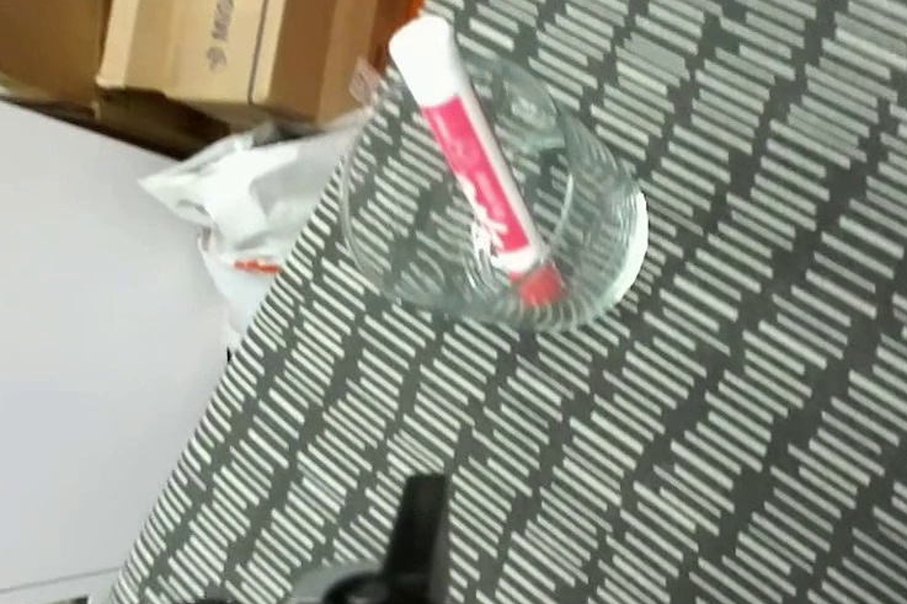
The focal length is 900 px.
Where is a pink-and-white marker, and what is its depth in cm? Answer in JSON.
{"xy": [427, 58], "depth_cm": 25.6}
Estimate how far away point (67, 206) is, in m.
0.877
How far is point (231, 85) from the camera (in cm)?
89.2
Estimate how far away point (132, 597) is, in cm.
43.1
